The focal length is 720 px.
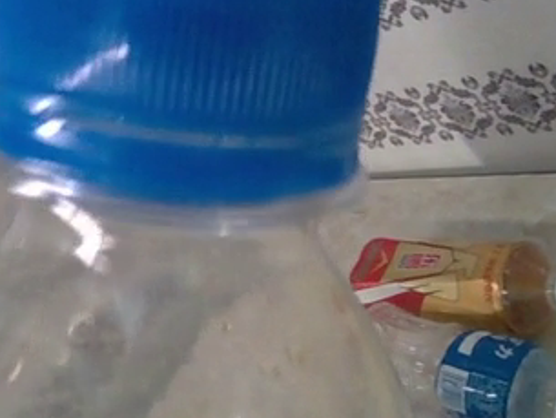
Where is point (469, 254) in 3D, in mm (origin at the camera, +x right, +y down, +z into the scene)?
(133, 33, 535)

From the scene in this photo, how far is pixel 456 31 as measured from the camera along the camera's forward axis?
0.58m

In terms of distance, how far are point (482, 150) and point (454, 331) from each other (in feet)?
0.74

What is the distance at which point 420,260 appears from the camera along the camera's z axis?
0.56m

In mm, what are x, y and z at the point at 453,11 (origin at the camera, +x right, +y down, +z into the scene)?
(127, -146, 561)

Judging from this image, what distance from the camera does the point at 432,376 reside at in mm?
494

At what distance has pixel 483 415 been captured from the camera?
0.47 metres

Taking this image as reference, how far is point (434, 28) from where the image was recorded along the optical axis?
0.58 m

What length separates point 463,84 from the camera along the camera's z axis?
0.62 metres

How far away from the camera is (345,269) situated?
725mm

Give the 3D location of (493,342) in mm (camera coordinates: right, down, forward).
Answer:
(135, 85, 483)

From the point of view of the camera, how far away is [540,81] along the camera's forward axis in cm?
57.6

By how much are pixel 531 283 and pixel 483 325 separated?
0.04 meters

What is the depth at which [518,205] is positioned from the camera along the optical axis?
635mm
